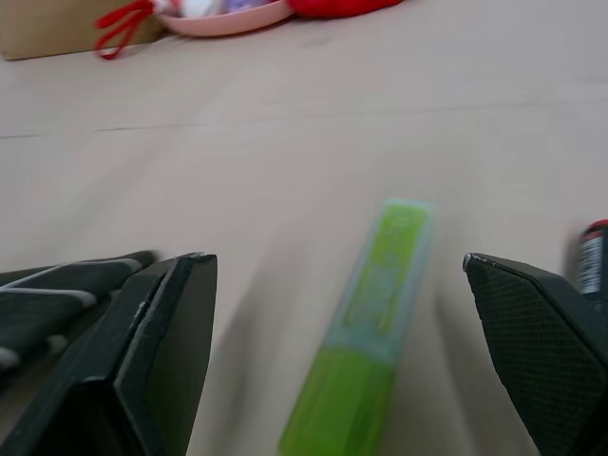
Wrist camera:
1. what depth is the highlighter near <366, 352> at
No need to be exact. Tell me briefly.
Roughly 114 millimeters.
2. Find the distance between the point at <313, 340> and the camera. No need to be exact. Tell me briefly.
Roughly 131 millimeters from the viewpoint.
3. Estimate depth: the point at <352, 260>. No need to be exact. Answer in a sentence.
I'd say 155 millimeters.
